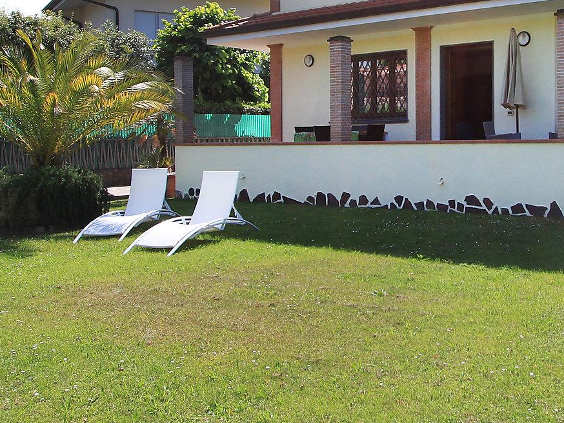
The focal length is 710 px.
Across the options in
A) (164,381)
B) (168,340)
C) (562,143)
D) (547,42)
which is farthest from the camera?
(547,42)

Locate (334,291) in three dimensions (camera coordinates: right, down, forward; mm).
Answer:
(545, 785, 7176)

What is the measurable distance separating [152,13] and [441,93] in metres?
19.6

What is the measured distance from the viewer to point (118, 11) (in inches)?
1239

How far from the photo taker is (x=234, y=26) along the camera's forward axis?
17373 millimetres

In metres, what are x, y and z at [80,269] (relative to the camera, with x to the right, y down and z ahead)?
(-2.28, 0.66, 9.13)

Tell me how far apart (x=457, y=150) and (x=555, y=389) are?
850 centimetres

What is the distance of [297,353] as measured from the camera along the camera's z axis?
5.29 metres

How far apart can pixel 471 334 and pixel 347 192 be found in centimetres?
884

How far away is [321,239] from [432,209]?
310 cm

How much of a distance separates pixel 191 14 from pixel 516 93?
433 inches

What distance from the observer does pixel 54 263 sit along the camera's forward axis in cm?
974

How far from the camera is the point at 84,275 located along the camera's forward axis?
8.73 m

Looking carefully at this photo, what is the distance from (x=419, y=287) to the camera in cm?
709

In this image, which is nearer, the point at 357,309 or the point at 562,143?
the point at 357,309

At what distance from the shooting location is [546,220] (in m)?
10.8

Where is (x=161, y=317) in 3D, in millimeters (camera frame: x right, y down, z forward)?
(-991, 903, 6602)

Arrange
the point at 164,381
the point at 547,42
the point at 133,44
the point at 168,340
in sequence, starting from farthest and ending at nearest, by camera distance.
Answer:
the point at 133,44, the point at 547,42, the point at 168,340, the point at 164,381

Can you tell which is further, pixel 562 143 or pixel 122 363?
pixel 562 143

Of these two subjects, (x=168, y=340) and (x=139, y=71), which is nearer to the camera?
(x=168, y=340)

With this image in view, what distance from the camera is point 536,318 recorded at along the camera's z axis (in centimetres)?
575

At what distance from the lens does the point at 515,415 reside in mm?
3876

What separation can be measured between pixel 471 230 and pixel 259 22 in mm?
8831
